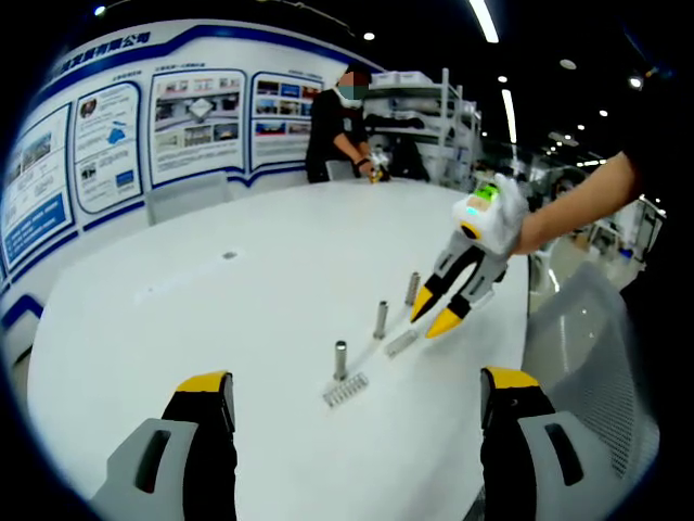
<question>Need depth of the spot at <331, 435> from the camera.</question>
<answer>Roughly 7.1 in.</answer>
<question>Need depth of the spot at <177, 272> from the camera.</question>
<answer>Roughly 16.0 in.</answer>
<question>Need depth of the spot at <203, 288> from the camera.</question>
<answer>Roughly 14.7 in.</answer>
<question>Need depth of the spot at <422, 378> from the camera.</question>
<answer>Roughly 9.7 in.</answer>
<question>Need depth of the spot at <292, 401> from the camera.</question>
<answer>Roughly 8.4 in.</answer>
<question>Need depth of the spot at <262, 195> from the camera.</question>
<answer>Roughly 41.2 in.</answer>
